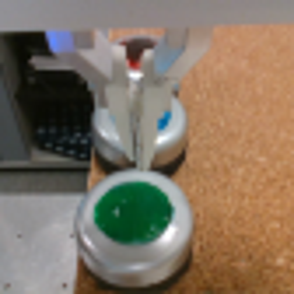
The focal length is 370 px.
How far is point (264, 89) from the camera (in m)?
0.34
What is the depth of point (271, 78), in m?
0.35
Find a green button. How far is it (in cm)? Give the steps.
Location: (131, 211)
Endpoints: (96, 213), (169, 213)
Size in pixels = 169 - 96 = 73 px
True size ~ 4.1 cm
Depth = focal length * true size / size in pixels = 370 * 4.1 / 73 = 20.8 cm
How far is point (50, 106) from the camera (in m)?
2.05
